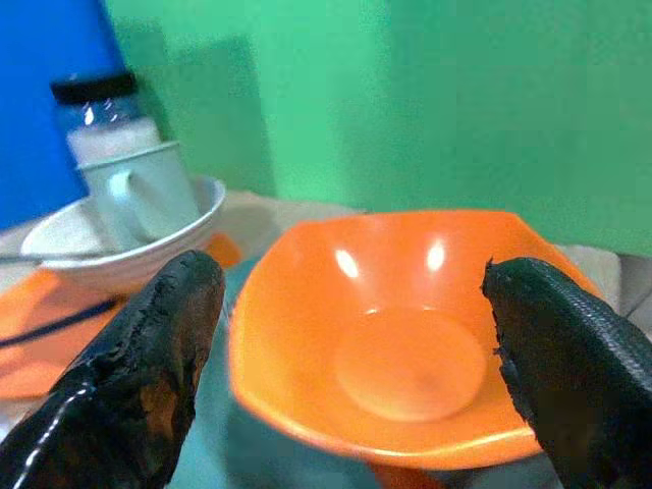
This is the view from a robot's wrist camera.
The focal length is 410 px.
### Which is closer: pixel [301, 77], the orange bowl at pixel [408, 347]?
The orange bowl at pixel [408, 347]

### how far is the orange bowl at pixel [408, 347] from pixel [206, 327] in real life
Around 188 mm

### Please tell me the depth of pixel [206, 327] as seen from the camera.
Around 86 mm

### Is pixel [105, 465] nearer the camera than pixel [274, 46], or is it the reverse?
Pixel [105, 465]

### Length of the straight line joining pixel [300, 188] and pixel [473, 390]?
Around 316 mm

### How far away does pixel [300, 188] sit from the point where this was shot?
Around 478 mm

